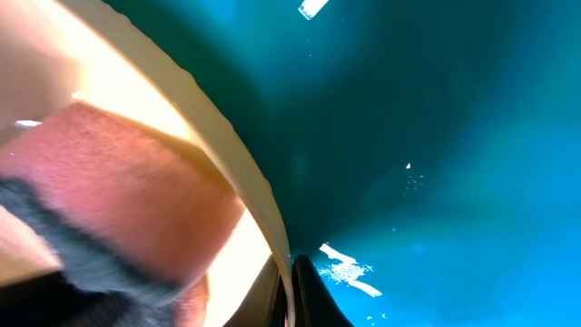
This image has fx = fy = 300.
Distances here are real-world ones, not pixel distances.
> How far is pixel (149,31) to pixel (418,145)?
About 7.0 centimeters
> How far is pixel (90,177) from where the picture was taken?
About 8.7 centimeters
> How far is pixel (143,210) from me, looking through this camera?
About 8.3 centimeters
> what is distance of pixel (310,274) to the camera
About 7.6 centimeters
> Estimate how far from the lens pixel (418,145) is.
About 7.0 centimeters
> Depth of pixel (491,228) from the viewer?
About 8.0 centimeters
